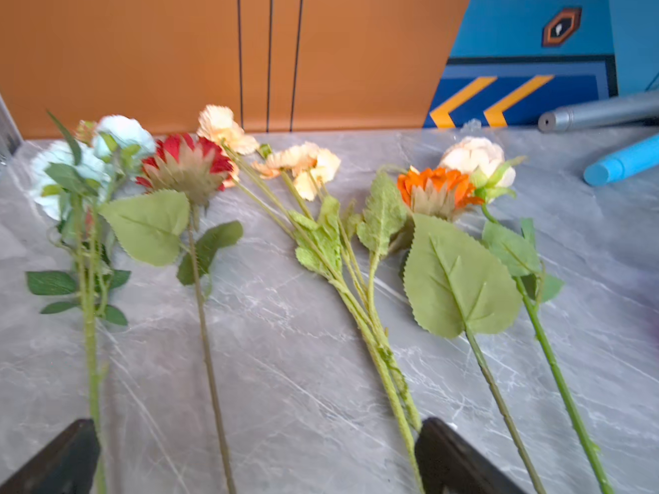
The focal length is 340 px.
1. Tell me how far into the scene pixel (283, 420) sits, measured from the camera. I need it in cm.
About 23.0cm from the camera.
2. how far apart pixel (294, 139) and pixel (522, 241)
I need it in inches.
Roughly 11.0in.
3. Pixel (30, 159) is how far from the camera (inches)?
Pixel (30, 159) sits about 14.0in away.
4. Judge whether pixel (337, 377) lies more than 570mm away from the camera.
No.
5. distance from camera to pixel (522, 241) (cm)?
33.7cm or so.
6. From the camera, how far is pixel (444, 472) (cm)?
9.5cm.
